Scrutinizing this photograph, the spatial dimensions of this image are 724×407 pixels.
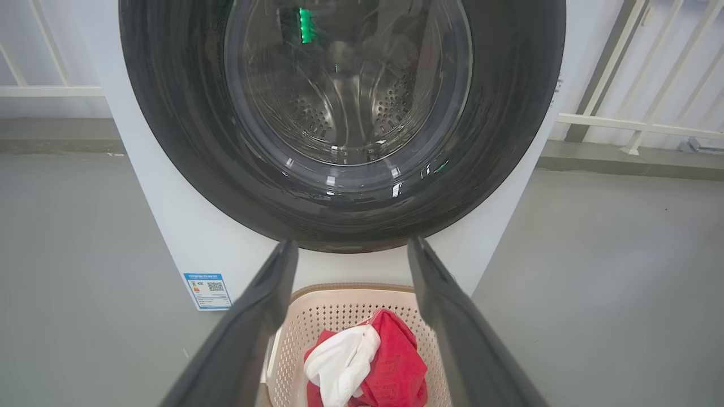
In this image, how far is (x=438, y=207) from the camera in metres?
0.436

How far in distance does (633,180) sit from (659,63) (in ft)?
1.807

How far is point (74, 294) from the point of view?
0.542 metres

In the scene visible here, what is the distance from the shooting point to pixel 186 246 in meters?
0.461

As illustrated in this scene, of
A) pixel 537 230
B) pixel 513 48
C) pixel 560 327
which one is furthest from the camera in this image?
pixel 537 230

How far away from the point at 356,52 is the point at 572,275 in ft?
2.914

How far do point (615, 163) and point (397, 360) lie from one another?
1570mm

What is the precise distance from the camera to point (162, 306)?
55.8cm

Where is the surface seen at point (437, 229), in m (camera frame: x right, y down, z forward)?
(0.123, 0.023, 0.457)

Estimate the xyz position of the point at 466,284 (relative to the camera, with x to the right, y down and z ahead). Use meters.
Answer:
(0.216, 0.142, 0.573)

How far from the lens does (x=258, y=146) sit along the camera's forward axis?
381 mm

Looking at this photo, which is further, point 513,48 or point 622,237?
point 622,237

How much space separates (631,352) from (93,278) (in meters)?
1.265

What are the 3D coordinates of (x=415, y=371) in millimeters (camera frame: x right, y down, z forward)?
(77, 231, 406)

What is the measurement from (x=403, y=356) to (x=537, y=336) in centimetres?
42.1

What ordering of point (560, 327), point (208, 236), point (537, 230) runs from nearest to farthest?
point (208, 236) → point (560, 327) → point (537, 230)

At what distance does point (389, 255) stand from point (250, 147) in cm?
31.2

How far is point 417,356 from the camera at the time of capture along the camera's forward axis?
0.417m

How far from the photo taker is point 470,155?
40.2cm

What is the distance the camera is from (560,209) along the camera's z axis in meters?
1.089

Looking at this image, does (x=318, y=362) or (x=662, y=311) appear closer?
(x=318, y=362)

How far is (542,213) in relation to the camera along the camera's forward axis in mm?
1061

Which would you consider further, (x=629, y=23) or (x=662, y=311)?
(x=629, y=23)
